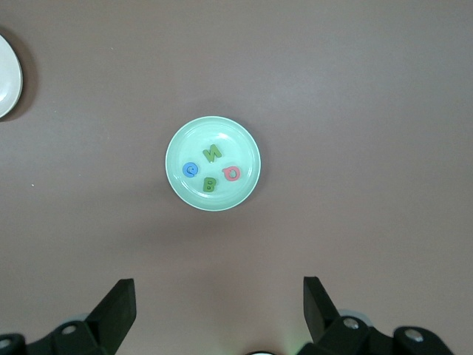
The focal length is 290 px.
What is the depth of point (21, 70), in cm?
58.9
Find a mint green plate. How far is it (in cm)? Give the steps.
Location: (212, 154)
Endpoints: (165, 163), (260, 163)
Size in pixels = 260 - 165 = 95 px
Real size ≈ 19.7 cm
Distance from the camera = focal length × real size / size in pixels = 290 × 19.7 / 95 = 60.1 cm
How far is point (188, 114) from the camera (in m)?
0.603
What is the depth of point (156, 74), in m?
0.592
